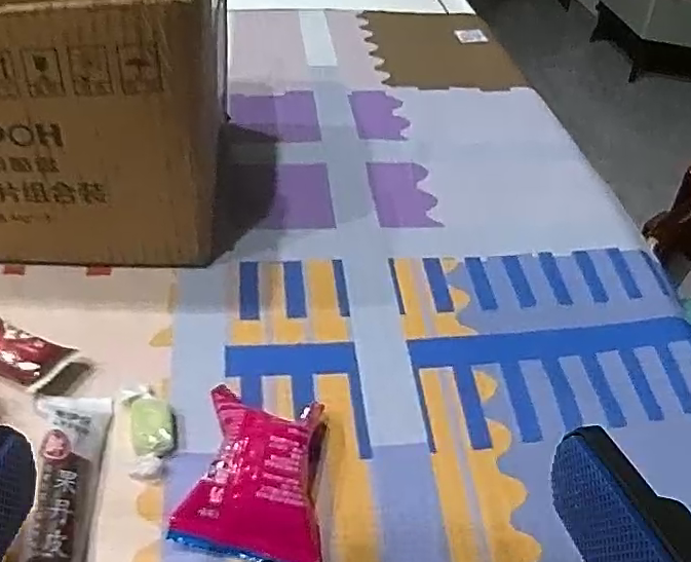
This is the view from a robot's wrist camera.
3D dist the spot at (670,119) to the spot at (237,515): 224 cm.
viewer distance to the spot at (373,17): 58 cm.
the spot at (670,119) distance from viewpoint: 199 cm.
